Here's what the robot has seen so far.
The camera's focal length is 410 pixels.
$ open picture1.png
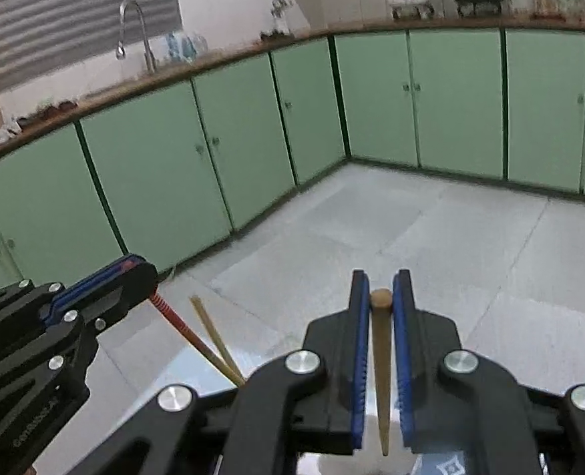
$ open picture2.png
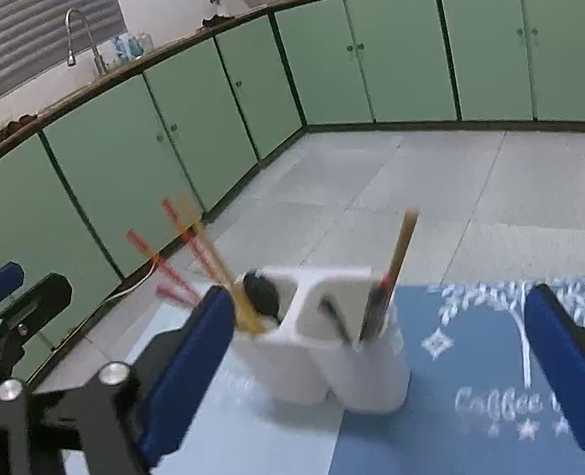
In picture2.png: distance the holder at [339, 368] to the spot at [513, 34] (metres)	1.61
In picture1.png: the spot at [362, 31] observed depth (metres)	1.80
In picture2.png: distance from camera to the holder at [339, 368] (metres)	0.31
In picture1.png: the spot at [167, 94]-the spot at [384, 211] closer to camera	spot at [167, 94]
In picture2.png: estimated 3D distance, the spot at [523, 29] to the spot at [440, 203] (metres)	0.80
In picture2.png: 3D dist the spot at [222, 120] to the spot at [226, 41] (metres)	0.39
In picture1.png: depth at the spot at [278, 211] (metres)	2.02
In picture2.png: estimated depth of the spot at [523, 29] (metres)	1.28
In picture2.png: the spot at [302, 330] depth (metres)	0.31
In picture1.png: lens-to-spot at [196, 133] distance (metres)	1.57
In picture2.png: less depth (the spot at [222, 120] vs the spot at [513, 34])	spot at [513, 34]
